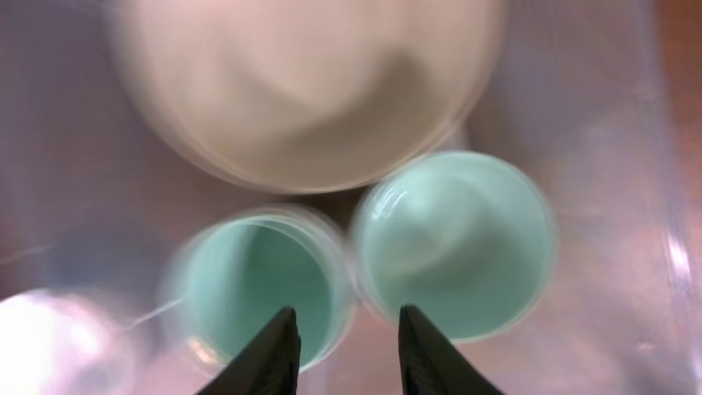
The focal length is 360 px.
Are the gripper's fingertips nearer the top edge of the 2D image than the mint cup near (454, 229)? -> No.
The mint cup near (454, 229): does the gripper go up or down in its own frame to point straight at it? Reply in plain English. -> To aim directly at the mint cup near (454, 229), the end effector must shift, in its own frame, down.
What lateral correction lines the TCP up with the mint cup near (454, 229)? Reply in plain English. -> The side-to-side move that centers the gripper on the mint cup near (454, 229) is 7.8 centimetres to the right.
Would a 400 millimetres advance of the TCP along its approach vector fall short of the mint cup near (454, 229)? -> No
